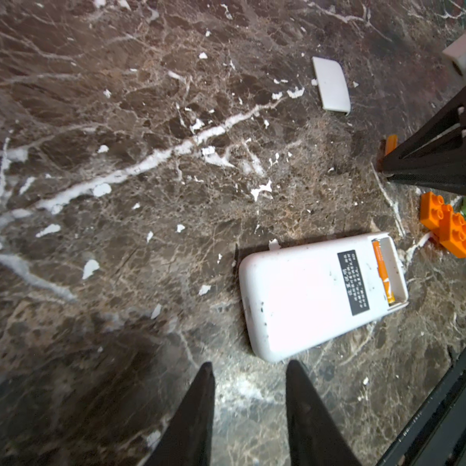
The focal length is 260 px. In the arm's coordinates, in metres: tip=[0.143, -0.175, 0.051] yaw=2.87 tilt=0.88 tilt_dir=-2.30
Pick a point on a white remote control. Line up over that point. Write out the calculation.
White remote control: at (319, 290)
Spot straight below the gripper: (203, 357)
Offset right in the picture ≈ 0.064 m
Offset up in the picture ≈ 0.031 m
Picture right, in the arm's axes = (cos(yaw), sin(yaw)) = (cos(2.87), sin(2.87)) = (-0.963, 0.268)
Picture up, in the arm's axes = (-sin(yaw), cos(yaw)) = (-0.268, -0.963)
Move = offset right × picture right + offset up × picture up = 0.064 × (-0.963, 0.268) + 0.031 × (-0.268, -0.963) = (-0.070, -0.013) m
Goal = tip + move = (0.143, -0.175) + (-0.070, -0.013) = (0.073, -0.188) m
Distance to move = √((-0.070)² + (-0.013)²) = 0.071 m
Lined up before moving (within 0.02 m)? 0.071 ≥ 0.02, so no
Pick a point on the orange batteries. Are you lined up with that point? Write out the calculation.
Orange batteries: at (383, 270)
Spot straight below the gripper: (203, 357)
Offset right in the picture ≈ 0.128 m
Offset up in the picture ≈ 0.046 m
Picture right, in the arm's axes = (cos(yaw), sin(yaw)) = (cos(2.87), sin(2.87)) = (-0.963, 0.268)
Picture up, in the arm's axes = (-sin(yaw), cos(yaw)) = (-0.268, -0.963)
Move = offset right × picture right + offset up × picture up = 0.128 × (-0.963, 0.268) + 0.046 × (-0.268, -0.963) = (-0.136, -0.010) m
Goal = tip + move = (0.143, -0.175) + (-0.136, -0.010) = (0.007, -0.185) m
Distance to move = √((-0.136)² + (-0.010)²) = 0.136 m
Lined up (within 0.02 m)? 0.136 ≥ 0.02, so no
